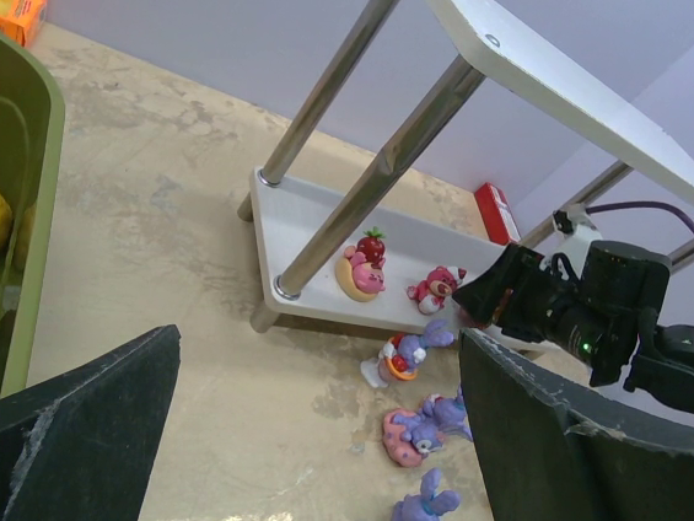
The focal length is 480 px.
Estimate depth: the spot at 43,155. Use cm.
28.3 cm, roughly.

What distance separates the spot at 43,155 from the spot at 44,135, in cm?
About 2.2 cm, straight-line.

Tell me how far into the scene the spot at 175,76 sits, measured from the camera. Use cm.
Its depth is about 70.9 cm.

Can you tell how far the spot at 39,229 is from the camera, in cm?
It's 25.0 cm away.

